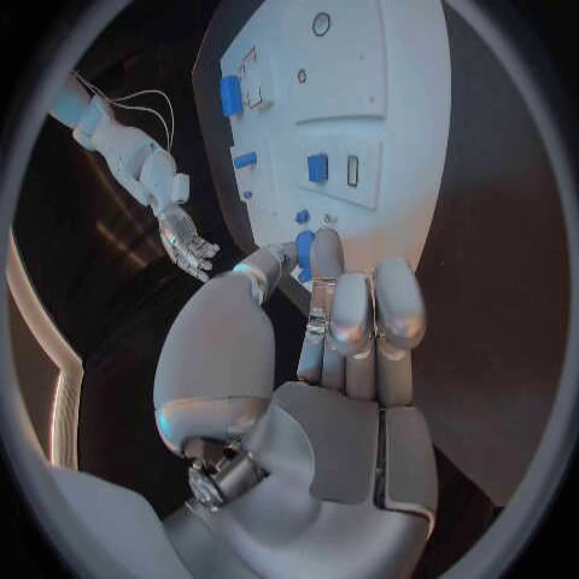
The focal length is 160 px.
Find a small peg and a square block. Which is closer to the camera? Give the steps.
Small peg: at (303, 216), depth ≈ 22.1 cm
Square block: at (319, 168), depth ≈ 14.8 cm
Depths: 14.8 < 22.1
Answer: square block
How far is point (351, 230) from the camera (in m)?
0.179
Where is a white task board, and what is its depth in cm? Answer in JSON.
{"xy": [399, 146], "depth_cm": 9.6}
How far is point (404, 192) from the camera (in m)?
0.112
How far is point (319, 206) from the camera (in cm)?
20.2
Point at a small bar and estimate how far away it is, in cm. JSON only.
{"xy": [245, 161], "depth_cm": 22.8}
